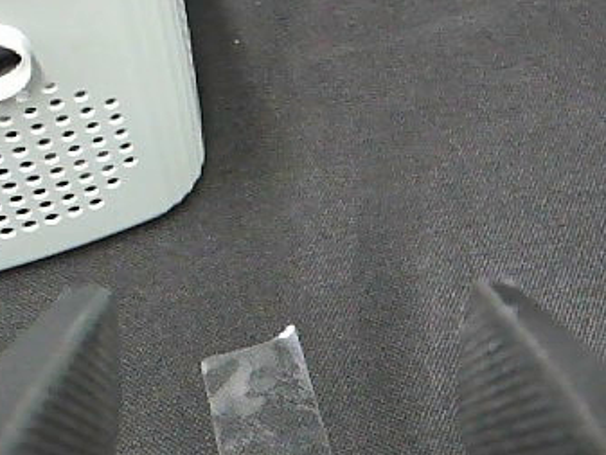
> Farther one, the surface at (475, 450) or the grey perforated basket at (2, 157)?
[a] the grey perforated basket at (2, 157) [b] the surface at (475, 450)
[a]
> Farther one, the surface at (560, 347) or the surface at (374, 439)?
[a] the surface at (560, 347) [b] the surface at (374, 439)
[b]
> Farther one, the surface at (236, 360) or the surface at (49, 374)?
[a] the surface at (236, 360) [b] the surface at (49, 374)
[a]
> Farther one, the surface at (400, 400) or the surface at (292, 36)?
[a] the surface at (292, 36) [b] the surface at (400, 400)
[a]
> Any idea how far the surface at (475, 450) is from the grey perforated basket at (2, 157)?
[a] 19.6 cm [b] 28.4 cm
[b]
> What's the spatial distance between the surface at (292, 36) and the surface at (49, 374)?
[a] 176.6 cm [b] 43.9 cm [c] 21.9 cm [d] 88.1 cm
[b]
